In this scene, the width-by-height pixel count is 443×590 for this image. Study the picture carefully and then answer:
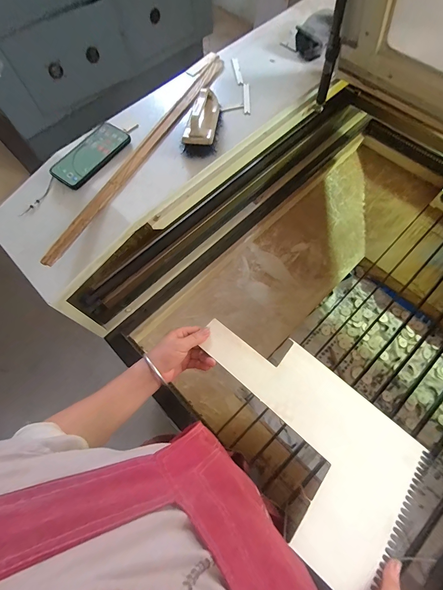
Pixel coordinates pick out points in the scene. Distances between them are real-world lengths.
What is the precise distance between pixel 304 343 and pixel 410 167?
719 millimetres

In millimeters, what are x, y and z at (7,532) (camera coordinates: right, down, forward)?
(-136, 152, 185)

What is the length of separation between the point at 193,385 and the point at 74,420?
401mm

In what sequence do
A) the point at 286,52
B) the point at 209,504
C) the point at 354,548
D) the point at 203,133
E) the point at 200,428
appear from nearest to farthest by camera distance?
the point at 209,504 → the point at 200,428 → the point at 354,548 → the point at 203,133 → the point at 286,52

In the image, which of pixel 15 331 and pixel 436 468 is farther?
pixel 15 331

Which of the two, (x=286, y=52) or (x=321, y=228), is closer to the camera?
(x=286, y=52)

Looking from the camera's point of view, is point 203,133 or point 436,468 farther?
point 436,468

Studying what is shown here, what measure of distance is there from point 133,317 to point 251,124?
53.2 cm

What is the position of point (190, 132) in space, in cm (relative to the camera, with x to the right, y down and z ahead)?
(-5.8, -30.2, 53.9)

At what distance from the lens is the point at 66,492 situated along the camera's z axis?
0.220m

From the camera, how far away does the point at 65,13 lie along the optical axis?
1.234 m

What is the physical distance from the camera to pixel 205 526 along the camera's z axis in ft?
0.833

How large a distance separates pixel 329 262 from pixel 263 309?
0.298 m

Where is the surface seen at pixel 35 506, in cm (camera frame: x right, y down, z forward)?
(-13.1, 14.9, 20.4)

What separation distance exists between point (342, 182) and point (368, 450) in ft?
2.854

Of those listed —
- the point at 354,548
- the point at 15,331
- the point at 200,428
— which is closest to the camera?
the point at 200,428

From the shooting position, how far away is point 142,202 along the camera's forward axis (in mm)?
557

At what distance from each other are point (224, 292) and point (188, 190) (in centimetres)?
37.4

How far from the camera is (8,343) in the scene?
1.670 meters

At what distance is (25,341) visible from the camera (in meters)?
1.713

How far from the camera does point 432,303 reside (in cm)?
99.0

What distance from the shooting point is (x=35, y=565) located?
0.177 metres

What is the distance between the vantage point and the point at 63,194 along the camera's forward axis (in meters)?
0.565
